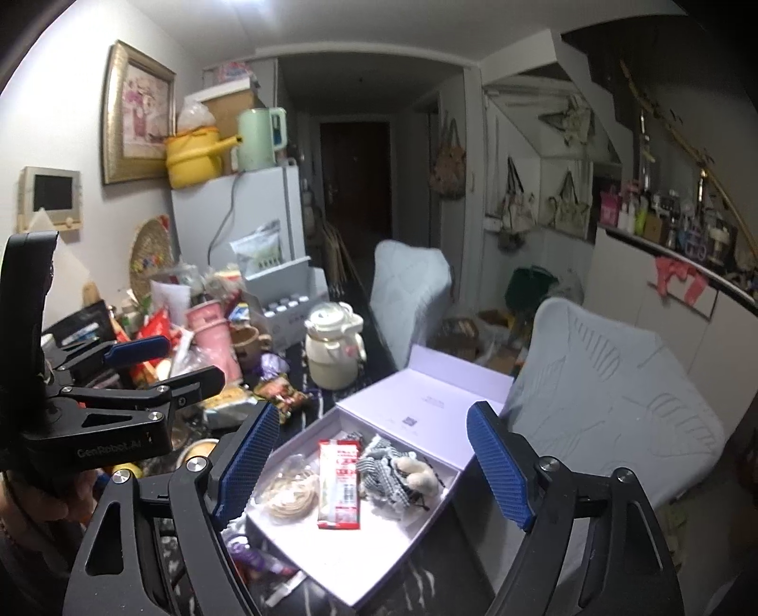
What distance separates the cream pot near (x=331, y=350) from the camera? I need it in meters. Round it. 0.51 m
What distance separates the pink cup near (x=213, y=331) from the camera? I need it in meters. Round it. 0.52 m
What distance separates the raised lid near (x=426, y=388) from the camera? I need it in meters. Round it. 0.54 m
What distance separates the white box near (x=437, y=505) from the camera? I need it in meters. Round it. 0.29 m
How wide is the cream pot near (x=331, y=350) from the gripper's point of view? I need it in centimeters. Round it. 11 cm
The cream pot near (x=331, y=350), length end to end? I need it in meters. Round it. 0.17 m
